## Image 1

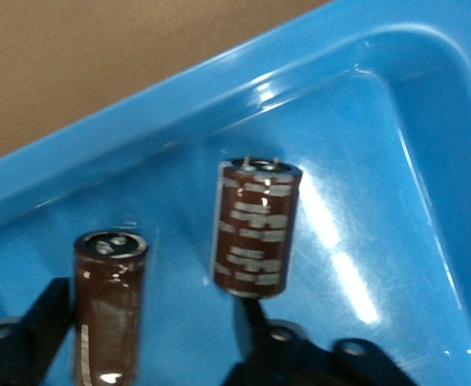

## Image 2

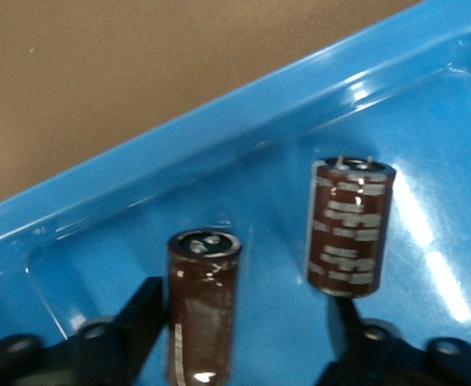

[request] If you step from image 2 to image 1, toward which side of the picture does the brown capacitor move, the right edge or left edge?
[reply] Left edge.
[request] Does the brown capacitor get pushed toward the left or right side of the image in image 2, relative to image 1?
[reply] Right.
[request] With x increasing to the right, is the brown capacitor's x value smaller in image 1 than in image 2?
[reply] Yes.
